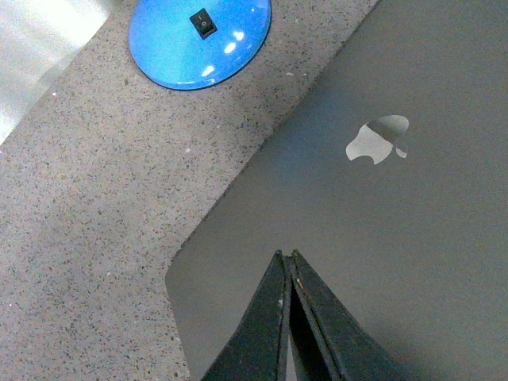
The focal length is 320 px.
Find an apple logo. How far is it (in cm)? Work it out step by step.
Pixel: (375, 140)
Endpoints: (346, 148), (402, 135)
Apparent size = sqrt((402 - 346)**2 + (148 - 135)**2) = 57 px
Physical size ~ 4.0 cm
Distance from the camera = focal length * physical size / apparent size = 320 * 4.0 / 57 = 22.5 cm
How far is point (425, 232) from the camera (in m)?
0.206
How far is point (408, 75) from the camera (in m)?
0.236
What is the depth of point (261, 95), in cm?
26.9
